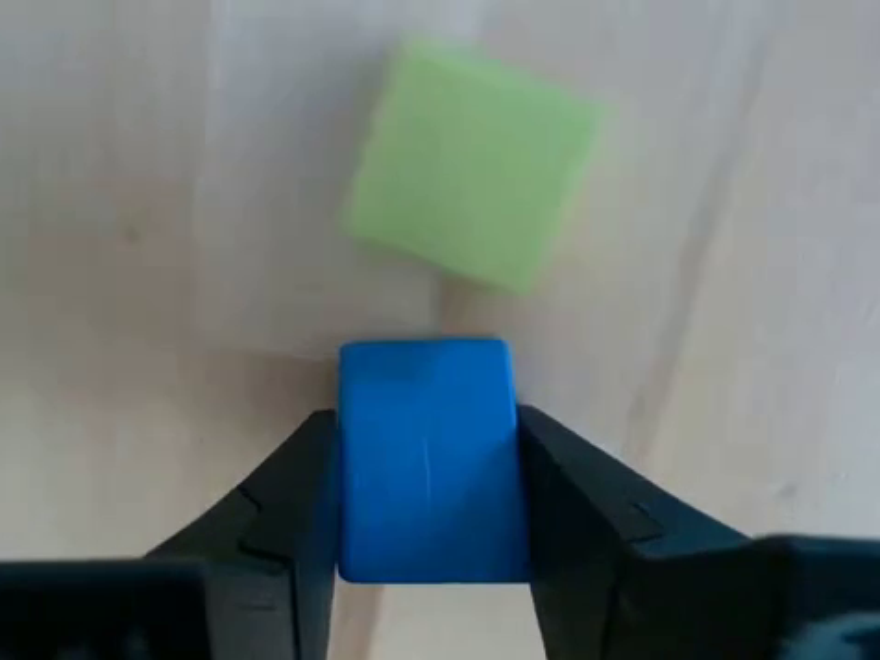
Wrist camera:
| the blue block at 427,459_width | 1.1 inches. |
| estimated width of the light green block at 474,169 | 1.3 inches. |
| the light green block at 474,169 camera distance | 3.6 inches. |
